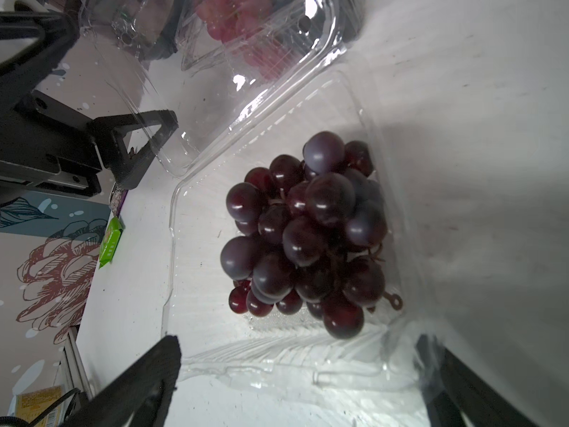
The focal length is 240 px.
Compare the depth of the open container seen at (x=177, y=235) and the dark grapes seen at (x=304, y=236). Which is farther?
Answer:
The open container sits farther back.
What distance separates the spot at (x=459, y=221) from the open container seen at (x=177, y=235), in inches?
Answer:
approx 11.8 inches
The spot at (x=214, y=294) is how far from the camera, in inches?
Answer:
Depth: 9.3 inches.
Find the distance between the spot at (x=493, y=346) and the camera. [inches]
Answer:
Roughly 3.9 inches from the viewpoint.
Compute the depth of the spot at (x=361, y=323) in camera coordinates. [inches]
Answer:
The depth is 4.3 inches.
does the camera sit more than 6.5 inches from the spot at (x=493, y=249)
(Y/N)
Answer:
N
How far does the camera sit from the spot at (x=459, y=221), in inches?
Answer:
It's roughly 4.4 inches from the lens.
